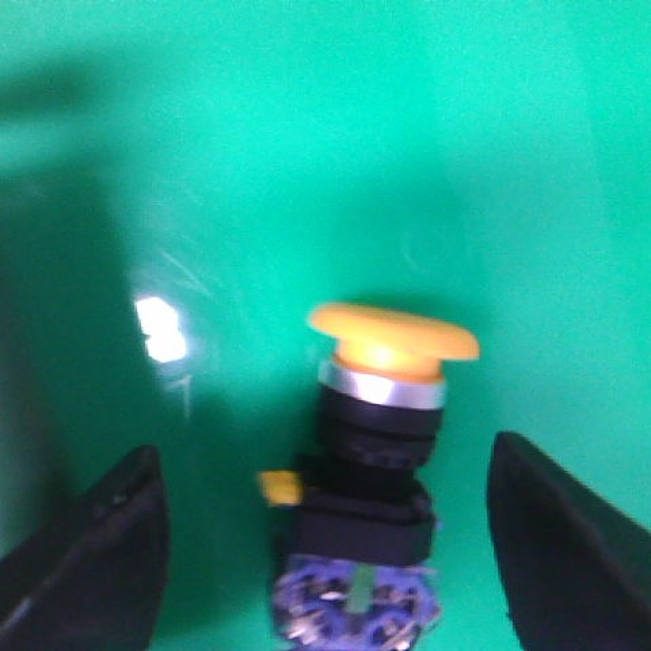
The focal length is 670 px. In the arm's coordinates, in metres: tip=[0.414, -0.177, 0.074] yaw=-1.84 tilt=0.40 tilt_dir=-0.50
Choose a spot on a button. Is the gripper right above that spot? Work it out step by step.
Button: pixel (379, 448)
Going straight down, the gripper lands at: (323, 459)
Error right in the image: about 0.012 m
Error up in the image: about 0.002 m
Image right, in the arm's axes = (cos(yaw), sin(yaw)) = (cos(-1.84), sin(-1.84)) = (-0.266, -0.964)
Image up, in the arm's axes = (-sin(yaw), cos(yaw)) = (0.964, -0.266)
Move = error right * image right + error up * image up = 0.012 * (-0.266, -0.964) + 0.002 * (0.964, -0.266) = (-0.001, -0.012) m
New position = tip + move = (0.414, -0.177) + (-0.001, -0.012) = (0.413, -0.189) m
Distance to move = sqrt((-0.001)^2 + (-0.012)^2) = 0.012 m
Lined up (within 0.02 m)? 0.012 < 0.02, so yes
